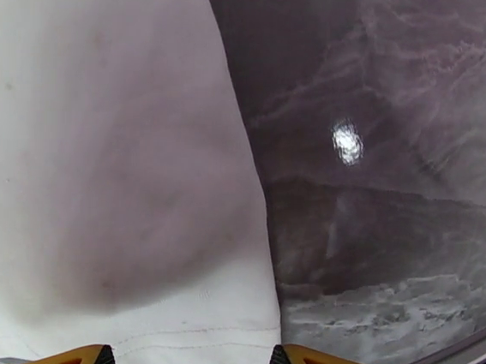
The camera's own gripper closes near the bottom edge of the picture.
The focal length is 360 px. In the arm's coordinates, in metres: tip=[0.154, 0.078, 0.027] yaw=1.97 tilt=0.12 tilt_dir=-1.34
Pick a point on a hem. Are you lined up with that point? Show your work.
Hem: pixel (181, 340)
Going straight down, the gripper lands at: (206, 309)
Error right in the image ≈ -0.008 m
Error up in the image ≈ -0.017 m
Image right, in the arm's axes = (cos(yaw), sin(yaw)) = (cos(1.97), sin(1.97)) = (-0.389, 0.921)
Image up, in the arm's axes = (-sin(yaw), cos(yaw)) = (-0.921, -0.389)
Move = error right × image right + error up × image up = -0.008 × (-0.389, 0.921) + (-0.017) × (-0.921, -0.389) = (0.019, -0.001) m
Goal = tip + move = (0.154, 0.078) + (0.019, -0.001) = (0.173, 0.077) m
Distance to move = √(0.019² + (-0.001)²) = 0.019 m
Lined up (within 0.02 m)? 0.019 < 0.02, so yes
